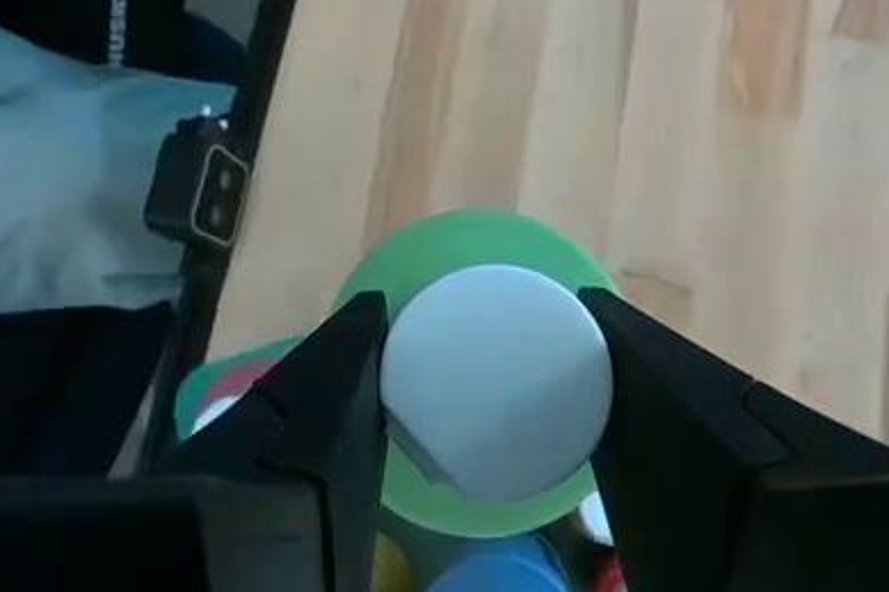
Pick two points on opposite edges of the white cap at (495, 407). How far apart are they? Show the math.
Actual size ≈ 2.7 cm
Opposite edges: (495, 266), (495, 499)
Apparent size = 499 - 266 = 233 px
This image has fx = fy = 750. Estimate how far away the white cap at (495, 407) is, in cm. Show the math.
Distance from the camera = focal length · actual size / apparent size = 750 · 2.7 / 233 = 8.7 cm
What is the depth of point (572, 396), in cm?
8.7
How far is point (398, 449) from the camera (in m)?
0.10
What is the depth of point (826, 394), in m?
0.34
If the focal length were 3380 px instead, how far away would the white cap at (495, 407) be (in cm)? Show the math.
Distance from the camera = focal length · actual size / apparent size = 3380 · 2.7 / 233 = 39.2 cm
